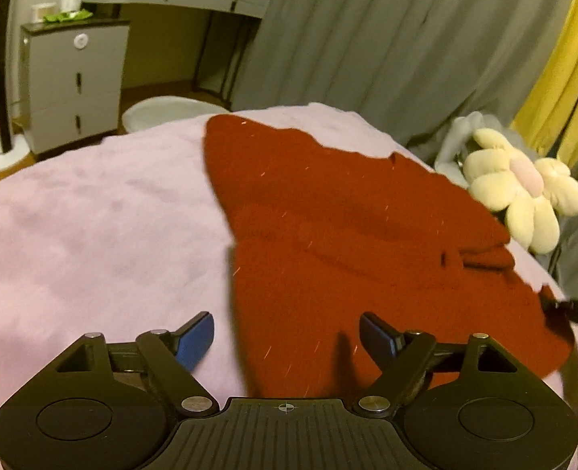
(1) Out of the blanket at pixel (84,226) and the drawer cabinet at pixel (70,86), which is closer in?
Solution: The blanket
(2) In this image, is the spot at pixel (234,169) over 19 centimeters away from the camera? Return a boolean.
Solution: True
(3) What's the distance from my viewpoint to the spot at pixel (398,378)?
Solution: Approx. 7.1 centimeters
(4) For this image, determine the depth of the spot at pixel (499,208).
Solution: Approx. 77.8 centimeters
